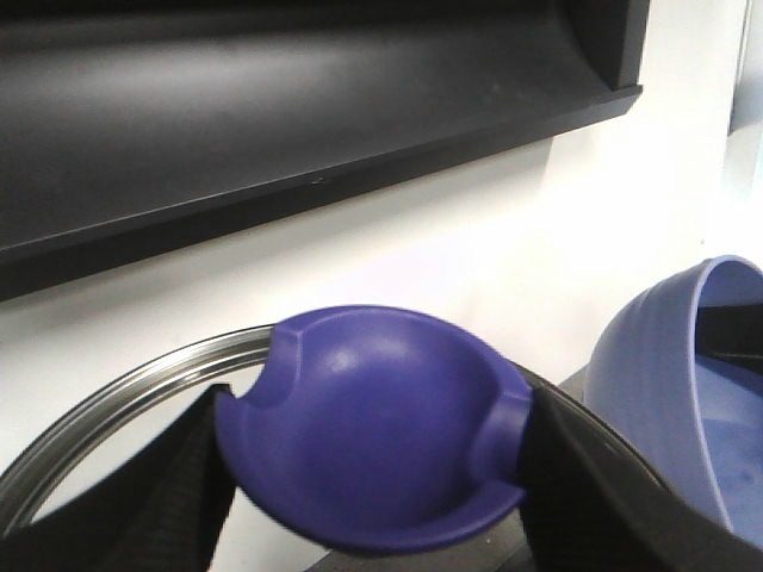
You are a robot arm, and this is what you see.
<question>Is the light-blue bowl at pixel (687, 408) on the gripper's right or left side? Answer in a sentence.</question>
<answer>To center on the light-blue bowl, the arm must translate right.</answer>
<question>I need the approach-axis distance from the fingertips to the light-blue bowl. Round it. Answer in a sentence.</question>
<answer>To be level with the light-blue bowl, the gripper must still advance 8 cm.</answer>
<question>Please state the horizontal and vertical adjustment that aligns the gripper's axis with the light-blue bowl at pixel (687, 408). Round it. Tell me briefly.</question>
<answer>Shift 11 cm to the right and 5 cm down.</answer>
